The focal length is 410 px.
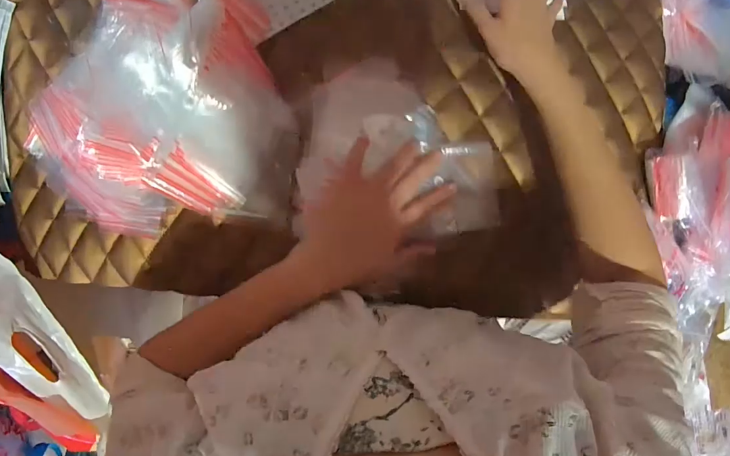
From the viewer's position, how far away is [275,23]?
1.155 ft

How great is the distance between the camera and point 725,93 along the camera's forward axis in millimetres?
347

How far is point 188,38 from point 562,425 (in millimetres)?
425

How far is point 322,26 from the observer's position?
355mm

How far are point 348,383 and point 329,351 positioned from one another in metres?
0.031

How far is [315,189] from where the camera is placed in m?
0.363

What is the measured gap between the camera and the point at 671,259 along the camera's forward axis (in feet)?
1.182

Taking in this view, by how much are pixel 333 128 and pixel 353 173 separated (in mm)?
46

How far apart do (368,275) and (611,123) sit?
32.1 centimetres

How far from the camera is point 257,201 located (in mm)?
371

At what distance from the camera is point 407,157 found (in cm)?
36.7

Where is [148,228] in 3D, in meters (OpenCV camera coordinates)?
(-0.219, 0.000, 0.367)

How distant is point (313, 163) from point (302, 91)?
0.070 m

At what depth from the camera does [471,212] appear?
382 mm

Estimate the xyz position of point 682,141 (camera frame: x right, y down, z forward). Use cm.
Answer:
(37.7, -10.7, 36.7)

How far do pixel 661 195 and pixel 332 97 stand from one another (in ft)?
1.239

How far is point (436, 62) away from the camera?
0.372 metres

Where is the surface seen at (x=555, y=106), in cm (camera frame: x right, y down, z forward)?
(15.3, -10.0, 29.3)
